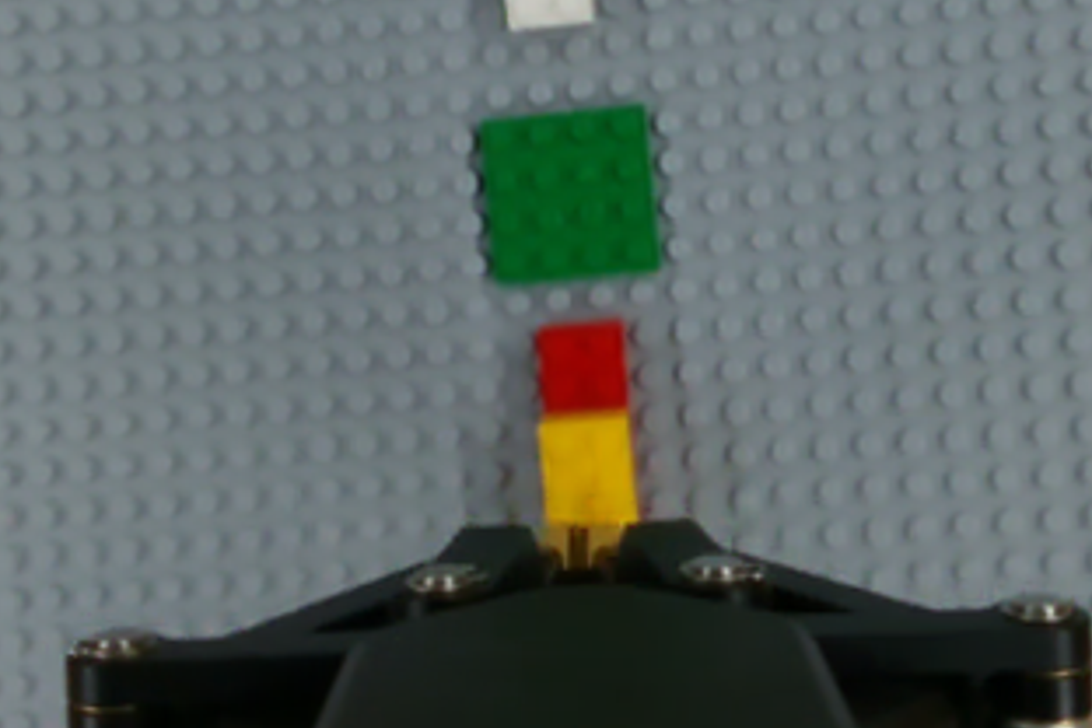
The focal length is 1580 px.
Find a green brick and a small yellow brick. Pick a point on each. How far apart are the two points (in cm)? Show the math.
Green brick: pixel (565, 159), depth ≈ 29.7 cm
Small yellow brick: pixel (582, 439), depth ≈ 28.2 cm
Difference across the image ≈ 5.0 cm
Depth difference = 29.7 - 28.2 = 1.5 cm
Straight-line distance = sqrt(difference across the image^2 + depth difference^2) = sqrt(5.0^2 + 1.5^2) = 5.2 cm
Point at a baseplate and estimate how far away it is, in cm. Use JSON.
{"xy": [29, 337], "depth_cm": 30.6}
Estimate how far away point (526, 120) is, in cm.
29.8
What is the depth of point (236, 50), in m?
0.307
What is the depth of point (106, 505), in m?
0.305
